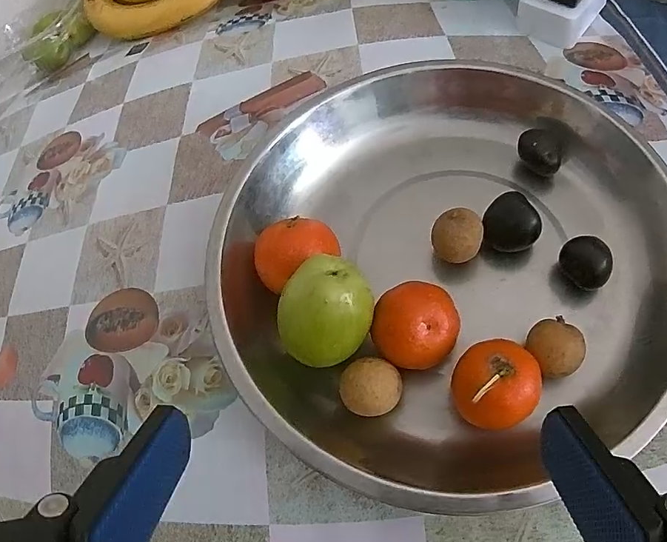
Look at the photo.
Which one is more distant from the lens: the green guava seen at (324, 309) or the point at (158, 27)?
The point at (158, 27).
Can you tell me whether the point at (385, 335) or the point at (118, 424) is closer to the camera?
The point at (385, 335).
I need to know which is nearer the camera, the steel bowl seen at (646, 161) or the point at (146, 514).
The point at (146, 514).
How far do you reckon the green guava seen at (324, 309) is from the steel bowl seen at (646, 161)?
18.1 centimeters.
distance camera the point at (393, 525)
16.6 centimeters.
